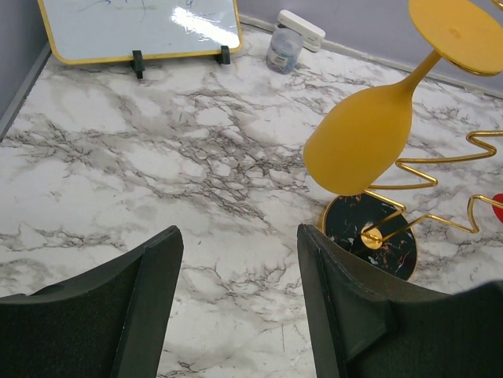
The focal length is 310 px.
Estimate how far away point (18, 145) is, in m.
0.399
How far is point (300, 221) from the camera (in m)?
0.451
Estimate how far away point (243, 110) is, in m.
0.518
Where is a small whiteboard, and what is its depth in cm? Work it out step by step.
Pixel: (88, 31)
Edges: (47, 32), (240, 32)
Size in pixels = 240 - 47 = 193 px
Actual size ≈ 29.5 cm
Depth = focal length · actual size / size in pixels = 310 · 29.5 / 193 = 47.4 cm
